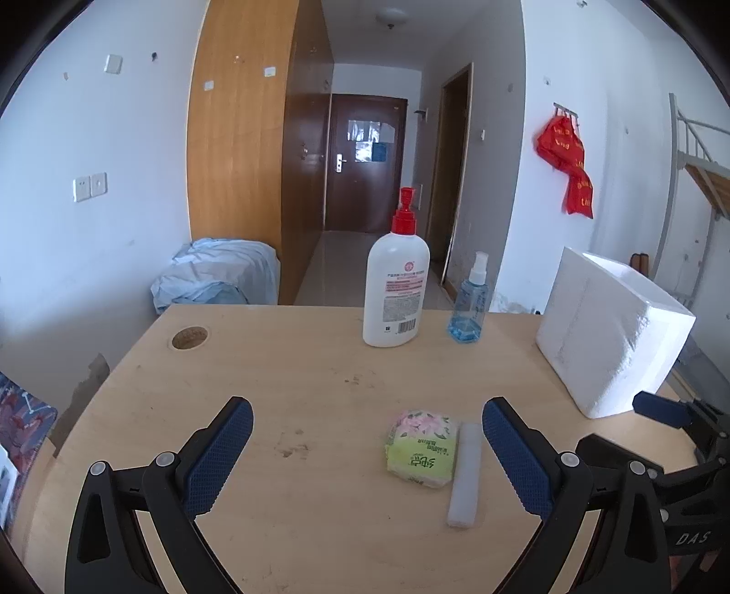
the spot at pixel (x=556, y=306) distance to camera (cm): 33.5
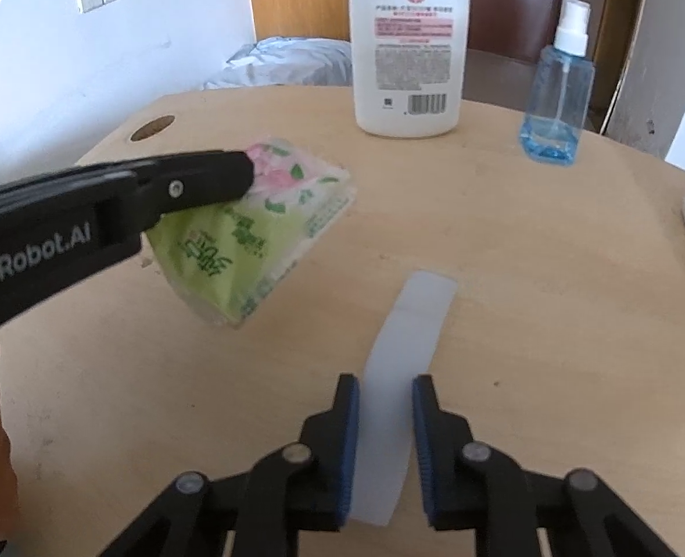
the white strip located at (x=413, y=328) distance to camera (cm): 14.1
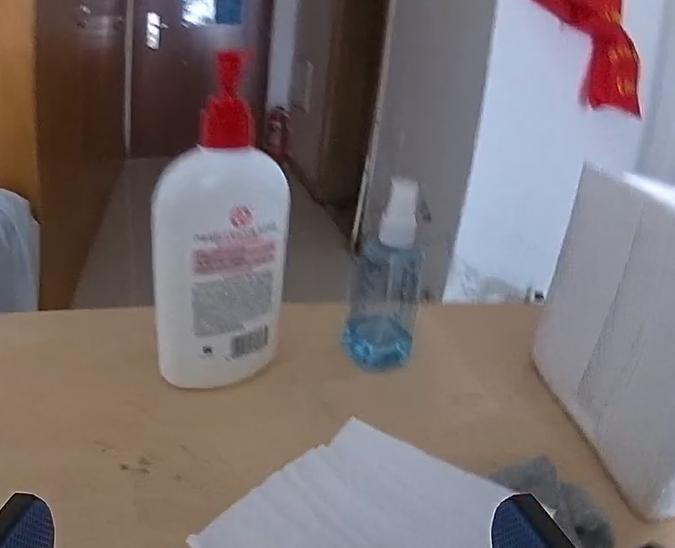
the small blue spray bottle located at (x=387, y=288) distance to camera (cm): 34.1
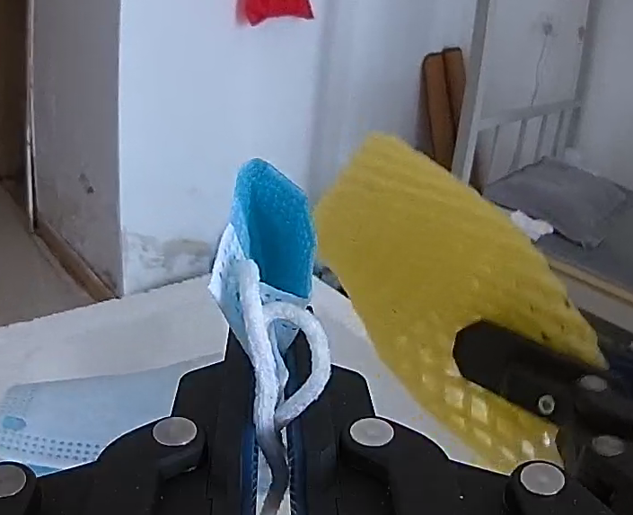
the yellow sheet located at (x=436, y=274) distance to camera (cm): 15.3
